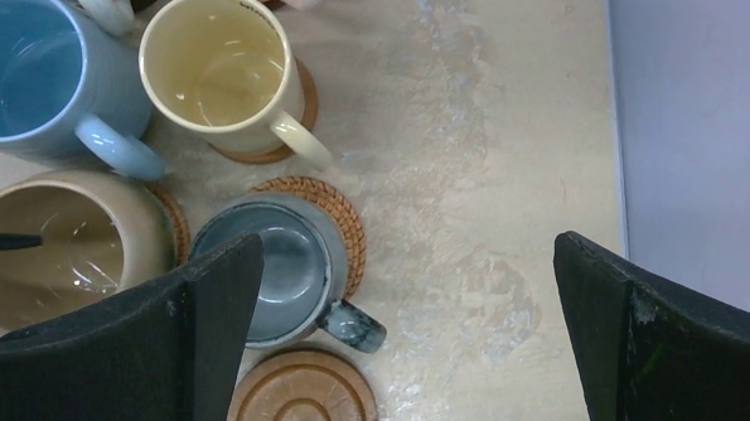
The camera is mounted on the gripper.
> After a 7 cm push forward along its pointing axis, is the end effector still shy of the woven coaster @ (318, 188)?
Yes.
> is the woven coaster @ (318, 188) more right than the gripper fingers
No.
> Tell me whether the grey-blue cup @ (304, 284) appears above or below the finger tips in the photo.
The grey-blue cup @ (304, 284) appears below the finger tips in the photo.
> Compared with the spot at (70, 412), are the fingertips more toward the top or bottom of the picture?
The fingertips are nearer the top of the picture than the spot at (70, 412).
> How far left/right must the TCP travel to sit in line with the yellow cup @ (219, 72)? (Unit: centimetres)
Measured left/right from the fingertips, the yellow cup @ (219, 72) sits 13.6 cm left.
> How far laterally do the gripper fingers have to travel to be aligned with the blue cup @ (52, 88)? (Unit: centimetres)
Taken left-right from the claw, the blue cup @ (52, 88) is located 25.0 cm left.
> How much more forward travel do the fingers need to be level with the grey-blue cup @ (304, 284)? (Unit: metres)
The fingertips would draw even with the grey-blue cup @ (304, 284) after a forward move of 0.086 m.
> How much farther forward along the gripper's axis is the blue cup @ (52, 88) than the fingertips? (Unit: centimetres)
The remaining forward travel before the fingers are even with the blue cup @ (52, 88) is 18.8 cm.
